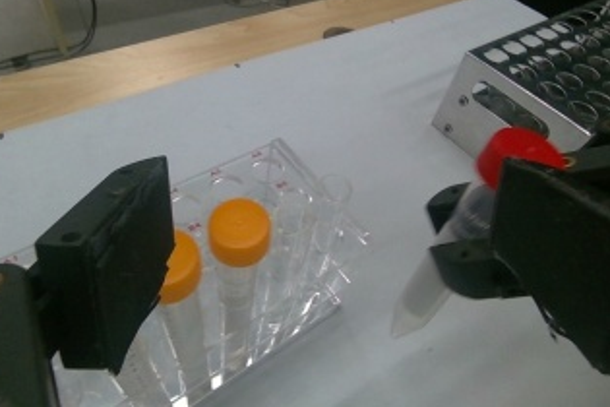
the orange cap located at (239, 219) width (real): 0.019 metres.
